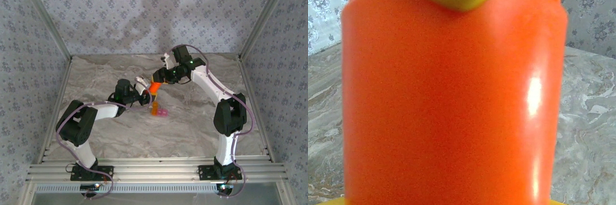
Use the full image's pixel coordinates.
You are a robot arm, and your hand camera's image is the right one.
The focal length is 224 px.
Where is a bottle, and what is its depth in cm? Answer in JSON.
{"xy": [451, 130], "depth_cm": 4.6}
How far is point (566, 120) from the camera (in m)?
0.331
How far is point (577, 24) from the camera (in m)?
0.544
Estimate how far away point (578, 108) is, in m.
0.356
